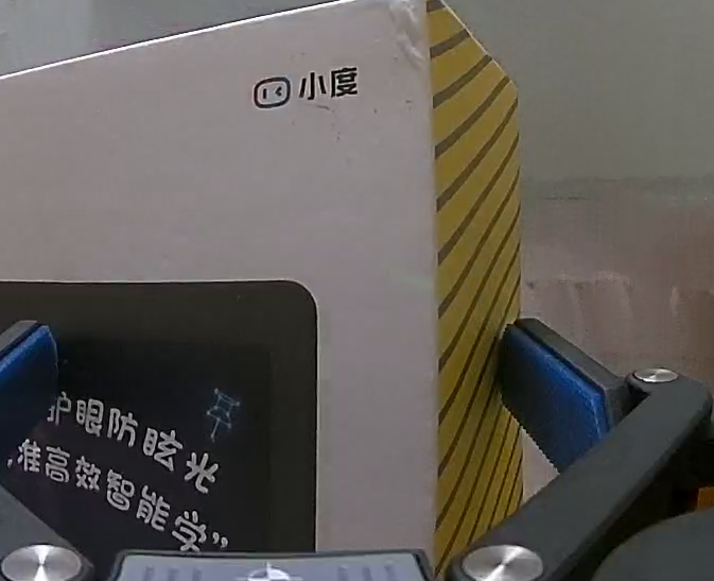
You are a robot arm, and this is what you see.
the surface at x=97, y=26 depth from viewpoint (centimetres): 36.1
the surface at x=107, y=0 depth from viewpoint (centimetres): 36.0
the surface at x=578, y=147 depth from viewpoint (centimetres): 26.3
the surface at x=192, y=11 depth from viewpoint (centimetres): 33.6
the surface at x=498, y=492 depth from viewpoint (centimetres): 13.9
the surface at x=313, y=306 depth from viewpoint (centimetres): 11.5
